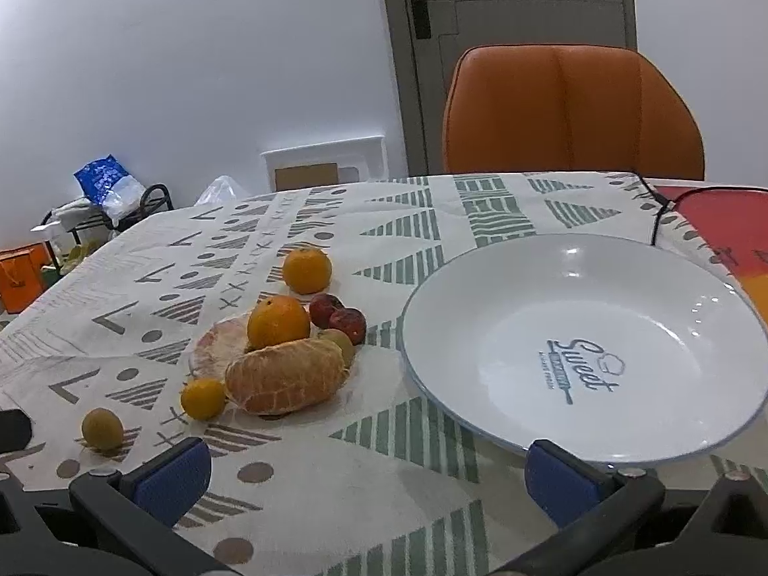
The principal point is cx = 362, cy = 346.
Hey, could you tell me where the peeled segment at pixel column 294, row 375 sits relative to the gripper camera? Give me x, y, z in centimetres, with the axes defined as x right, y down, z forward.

(-3.8, 2.8, 26.4)

